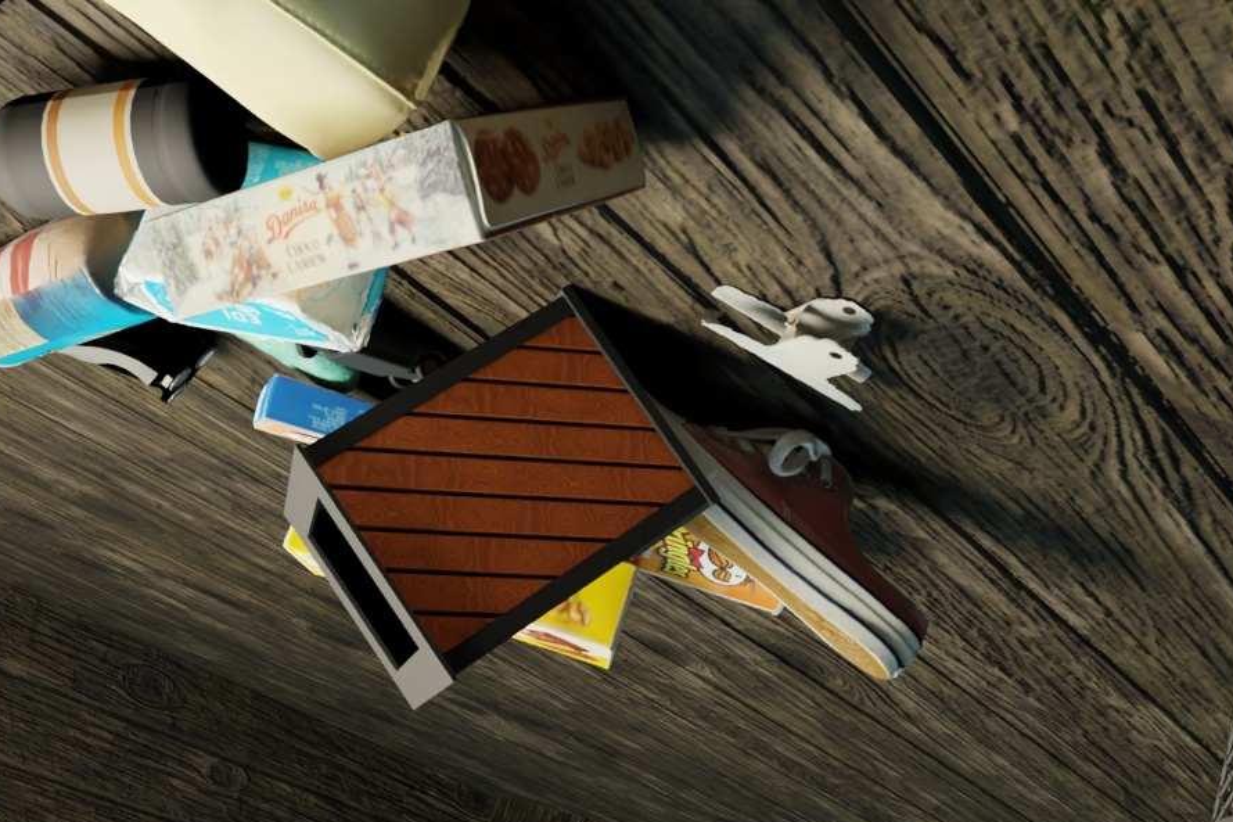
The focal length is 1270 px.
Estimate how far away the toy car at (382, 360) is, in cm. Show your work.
Opposite edges: (301, 347), (458, 352)
Actual span ≈ 9.7 cm
Apparent span = √((458 - 301)² + (352 - 347)²) = 157 px
Depth = focal length × actual span / apparent span = 1270 × 9.7 / 157 = 78.5 cm
